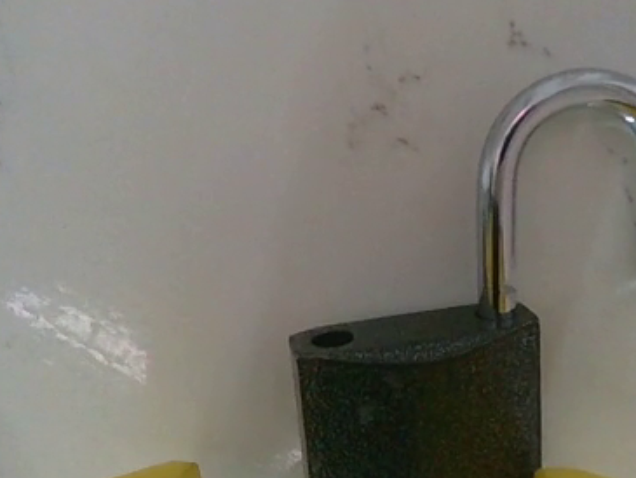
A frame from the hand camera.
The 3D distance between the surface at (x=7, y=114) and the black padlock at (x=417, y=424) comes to 6.8 cm.
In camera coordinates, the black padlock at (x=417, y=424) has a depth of 8.5 cm.
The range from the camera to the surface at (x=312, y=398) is 8.9 cm.
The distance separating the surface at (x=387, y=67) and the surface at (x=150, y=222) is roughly 3.8 cm.
